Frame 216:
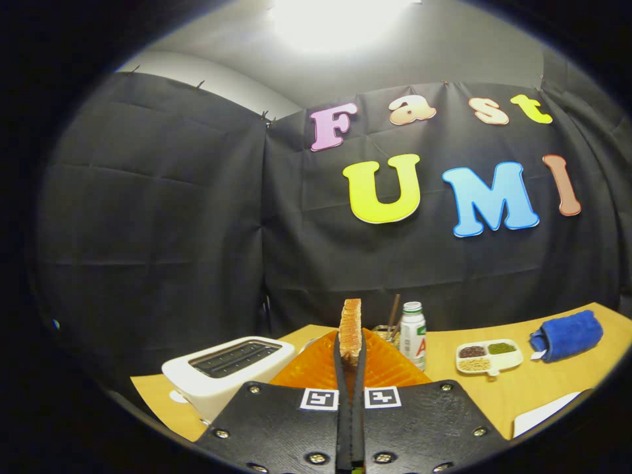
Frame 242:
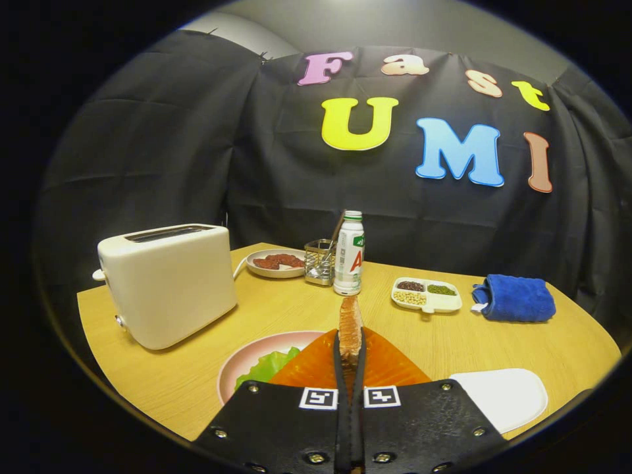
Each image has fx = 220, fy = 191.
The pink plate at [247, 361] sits 8.3 inches from the camera.
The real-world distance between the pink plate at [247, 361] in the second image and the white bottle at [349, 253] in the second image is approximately 12.0 inches.
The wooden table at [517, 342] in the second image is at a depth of 8.2 inches.
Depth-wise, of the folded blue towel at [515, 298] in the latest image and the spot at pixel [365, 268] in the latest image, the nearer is the folded blue towel at [515, 298] in the latest image.
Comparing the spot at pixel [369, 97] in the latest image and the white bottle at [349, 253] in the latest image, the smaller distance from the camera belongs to the white bottle at [349, 253] in the latest image.
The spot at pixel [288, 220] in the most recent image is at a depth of 33.6 inches.
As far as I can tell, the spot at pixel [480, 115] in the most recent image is 20.0 inches from the camera.
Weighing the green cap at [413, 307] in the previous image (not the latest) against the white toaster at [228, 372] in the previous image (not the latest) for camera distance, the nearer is the white toaster.
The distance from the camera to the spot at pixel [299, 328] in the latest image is 12.9 inches.
